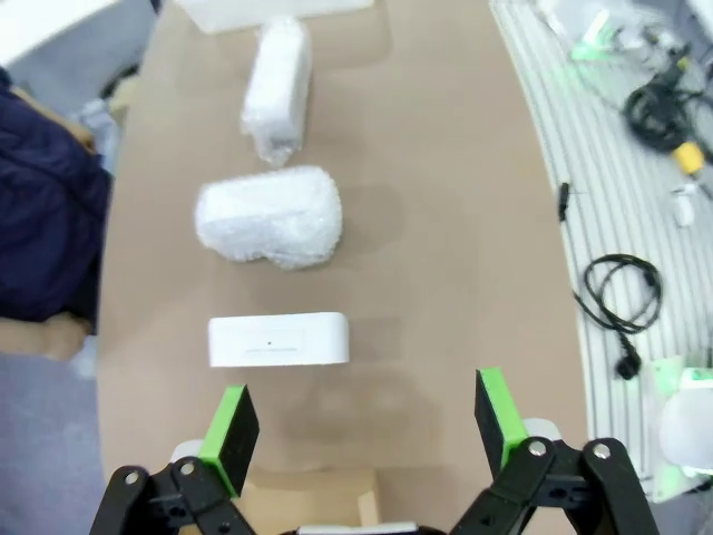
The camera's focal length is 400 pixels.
[request] How much further away from here is pixel (93,227) than pixel (347,283)?
[reply] around 13.9 centimeters
[request] Is pixel (352,40) less than 20 centimeters away from where the picture was taken?
[reply] no
[request] Report the depth value at pixel (52,331).
[reply] around 55.6 centimeters
[request] Is pixel (426,375) further away from the camera than pixel (78,59)?
[reply] no
[request] Pixel (274,269) is how far from the camera?
[reply] around 45.7 centimeters
[request] Please determine how far apart pixel (93,227) and pixel (426,375) are.
[reply] around 58.4 centimeters
